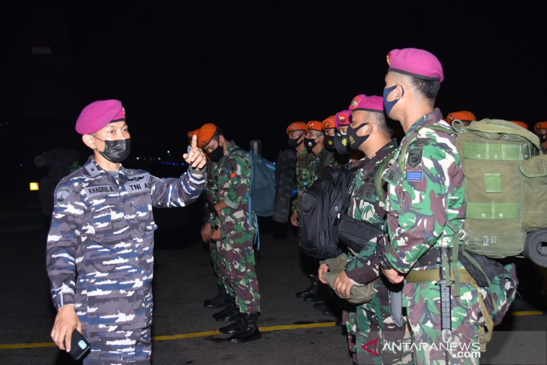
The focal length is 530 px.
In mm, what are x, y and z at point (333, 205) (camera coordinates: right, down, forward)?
(426, 160, 3754)

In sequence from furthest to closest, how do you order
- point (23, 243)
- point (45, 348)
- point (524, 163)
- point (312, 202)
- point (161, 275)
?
point (23, 243), point (161, 275), point (45, 348), point (312, 202), point (524, 163)

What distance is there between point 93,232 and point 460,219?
6.98 ft

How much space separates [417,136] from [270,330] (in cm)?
374

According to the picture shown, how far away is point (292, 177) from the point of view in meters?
7.74

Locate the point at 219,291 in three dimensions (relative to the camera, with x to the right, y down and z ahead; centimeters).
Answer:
(-71, 143, 697)

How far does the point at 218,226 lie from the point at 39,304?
283 cm

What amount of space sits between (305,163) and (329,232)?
15.5ft

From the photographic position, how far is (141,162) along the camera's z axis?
97.2 ft

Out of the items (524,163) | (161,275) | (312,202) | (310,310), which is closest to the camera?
(524,163)

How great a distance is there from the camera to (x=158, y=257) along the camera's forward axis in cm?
1005

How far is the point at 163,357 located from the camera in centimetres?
516

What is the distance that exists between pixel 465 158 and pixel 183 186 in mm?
1794

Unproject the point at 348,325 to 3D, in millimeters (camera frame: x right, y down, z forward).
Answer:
(566, 1069, 3965)

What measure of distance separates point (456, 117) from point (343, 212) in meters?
4.40

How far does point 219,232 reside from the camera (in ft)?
19.9

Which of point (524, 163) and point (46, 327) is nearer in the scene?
point (524, 163)

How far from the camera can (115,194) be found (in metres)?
3.33

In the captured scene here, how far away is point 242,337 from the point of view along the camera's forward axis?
557 cm

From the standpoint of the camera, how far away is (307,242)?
3.69m

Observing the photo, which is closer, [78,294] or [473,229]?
[473,229]

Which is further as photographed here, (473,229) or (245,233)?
(245,233)

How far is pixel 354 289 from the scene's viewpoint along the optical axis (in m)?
3.35
